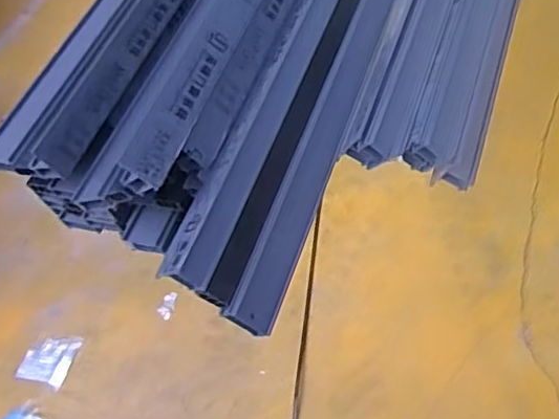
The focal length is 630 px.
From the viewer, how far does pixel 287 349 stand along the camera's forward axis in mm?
1723

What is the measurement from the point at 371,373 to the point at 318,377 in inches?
5.53

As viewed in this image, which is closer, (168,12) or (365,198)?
(168,12)

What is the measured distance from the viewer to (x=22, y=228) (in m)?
2.182

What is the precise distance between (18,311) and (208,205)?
160.8cm

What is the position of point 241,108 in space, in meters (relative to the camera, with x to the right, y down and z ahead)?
(-0.039, -0.107, 0.669)

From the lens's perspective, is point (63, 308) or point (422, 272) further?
point (63, 308)

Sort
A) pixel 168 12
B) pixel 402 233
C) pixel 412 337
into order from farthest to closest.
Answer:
pixel 402 233 > pixel 412 337 > pixel 168 12

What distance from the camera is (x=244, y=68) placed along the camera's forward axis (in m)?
0.686

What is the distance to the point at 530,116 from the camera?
1961 millimetres

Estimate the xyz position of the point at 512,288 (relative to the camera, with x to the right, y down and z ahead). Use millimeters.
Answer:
(632, 217, 1663)

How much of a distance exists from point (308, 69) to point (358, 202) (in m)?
1.265

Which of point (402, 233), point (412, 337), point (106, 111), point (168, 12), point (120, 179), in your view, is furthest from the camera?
point (402, 233)

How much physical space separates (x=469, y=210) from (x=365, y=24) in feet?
3.893

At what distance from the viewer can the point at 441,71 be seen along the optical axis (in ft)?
2.243

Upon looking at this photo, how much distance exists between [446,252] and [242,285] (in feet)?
4.304

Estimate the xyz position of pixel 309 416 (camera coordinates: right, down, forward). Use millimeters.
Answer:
(79, 518, 1605)

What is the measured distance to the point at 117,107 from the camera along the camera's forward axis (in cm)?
69.4

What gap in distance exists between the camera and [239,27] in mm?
673

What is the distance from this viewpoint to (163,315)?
1.837 meters

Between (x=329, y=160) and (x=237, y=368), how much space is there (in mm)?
1123

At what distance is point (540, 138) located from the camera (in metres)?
1.900
